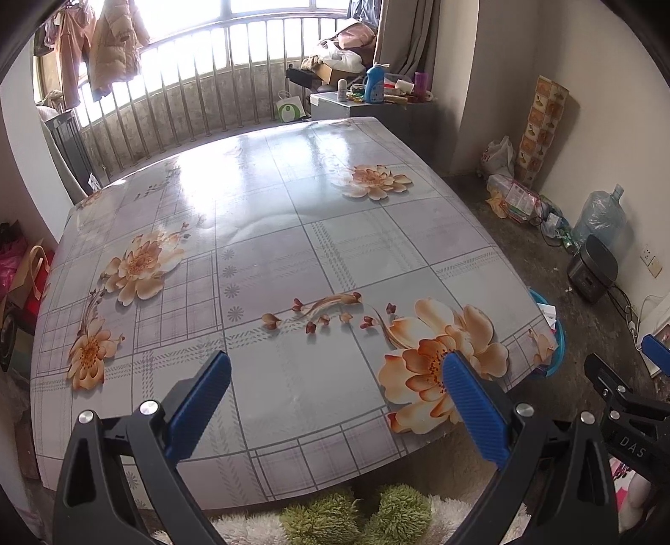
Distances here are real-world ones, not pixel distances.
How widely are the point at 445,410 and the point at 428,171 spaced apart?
1.181 feet

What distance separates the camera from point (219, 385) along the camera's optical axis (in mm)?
91

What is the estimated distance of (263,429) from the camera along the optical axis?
148 millimetres

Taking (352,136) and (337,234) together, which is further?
(352,136)

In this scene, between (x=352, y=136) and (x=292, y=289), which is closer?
(x=292, y=289)

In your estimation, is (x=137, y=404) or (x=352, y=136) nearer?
(x=137, y=404)

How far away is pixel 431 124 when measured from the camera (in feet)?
3.858

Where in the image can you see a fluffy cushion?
(359, 519)

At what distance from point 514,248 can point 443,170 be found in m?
0.643

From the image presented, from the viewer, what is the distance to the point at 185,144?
176.8 centimetres

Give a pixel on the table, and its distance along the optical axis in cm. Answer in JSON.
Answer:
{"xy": [291, 235], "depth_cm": 27.3}

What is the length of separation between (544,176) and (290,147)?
5.438ft

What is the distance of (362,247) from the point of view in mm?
261

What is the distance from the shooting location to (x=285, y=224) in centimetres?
28.6

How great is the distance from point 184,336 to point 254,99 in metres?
2.301

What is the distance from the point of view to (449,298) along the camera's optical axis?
21.9 cm

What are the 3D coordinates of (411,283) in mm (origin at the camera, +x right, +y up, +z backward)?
(70, -10, -232)

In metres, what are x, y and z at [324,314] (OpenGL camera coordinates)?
(-0.008, -0.034, -0.211)

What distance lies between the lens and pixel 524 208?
3.435 feet
